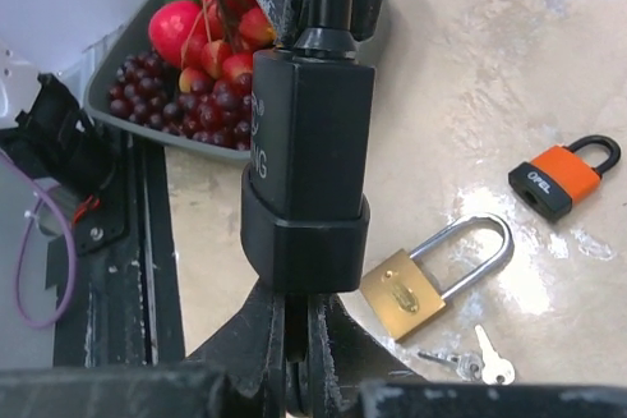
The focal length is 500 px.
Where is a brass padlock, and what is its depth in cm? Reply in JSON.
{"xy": [400, 293], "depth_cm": 36.3}
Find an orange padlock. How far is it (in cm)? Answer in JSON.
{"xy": [553, 182], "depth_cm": 34.2}
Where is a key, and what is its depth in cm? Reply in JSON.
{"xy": [499, 372], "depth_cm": 32.2}
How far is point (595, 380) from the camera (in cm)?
30.0
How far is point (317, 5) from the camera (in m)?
0.098
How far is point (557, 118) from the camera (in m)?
0.388
